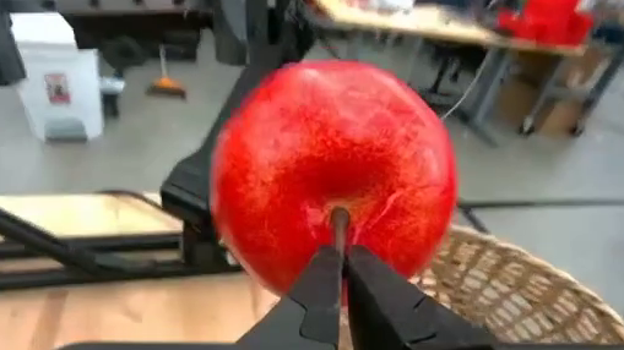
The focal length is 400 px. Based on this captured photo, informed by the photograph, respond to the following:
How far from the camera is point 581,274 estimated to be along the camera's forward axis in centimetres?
195.0

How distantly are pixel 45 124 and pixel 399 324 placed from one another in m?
2.36

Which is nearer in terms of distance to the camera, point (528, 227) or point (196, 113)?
point (528, 227)

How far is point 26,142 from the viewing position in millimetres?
1962

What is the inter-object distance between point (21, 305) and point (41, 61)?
1698 mm

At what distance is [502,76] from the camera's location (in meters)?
3.00

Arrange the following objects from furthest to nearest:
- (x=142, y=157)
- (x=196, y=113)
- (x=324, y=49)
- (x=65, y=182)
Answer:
(x=324, y=49) > (x=196, y=113) > (x=142, y=157) > (x=65, y=182)

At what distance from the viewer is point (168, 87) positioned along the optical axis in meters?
2.59

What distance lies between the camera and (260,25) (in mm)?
227

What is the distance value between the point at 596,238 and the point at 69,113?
2.90m

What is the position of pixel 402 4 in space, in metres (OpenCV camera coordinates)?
(0.537, -1.016, 2.409)

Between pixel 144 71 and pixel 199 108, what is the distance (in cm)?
61.7

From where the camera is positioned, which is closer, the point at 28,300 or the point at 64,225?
the point at 28,300

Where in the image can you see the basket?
(519, 295)

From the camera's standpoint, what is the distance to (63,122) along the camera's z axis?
198.1 centimetres

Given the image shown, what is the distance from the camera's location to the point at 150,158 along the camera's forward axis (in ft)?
6.71

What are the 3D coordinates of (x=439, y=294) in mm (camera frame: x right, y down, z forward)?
(134, 126, 414)

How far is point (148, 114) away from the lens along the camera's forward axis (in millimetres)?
2382
